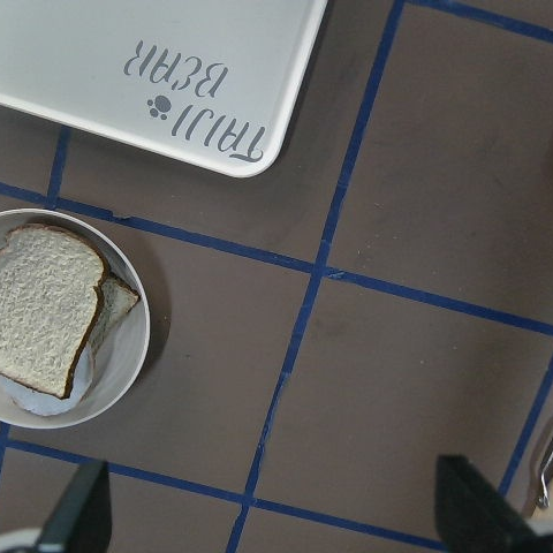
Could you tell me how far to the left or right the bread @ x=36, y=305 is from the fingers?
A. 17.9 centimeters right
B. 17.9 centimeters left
B. 17.9 centimeters left

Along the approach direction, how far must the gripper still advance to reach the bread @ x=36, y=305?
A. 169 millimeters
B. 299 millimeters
B. 299 millimeters

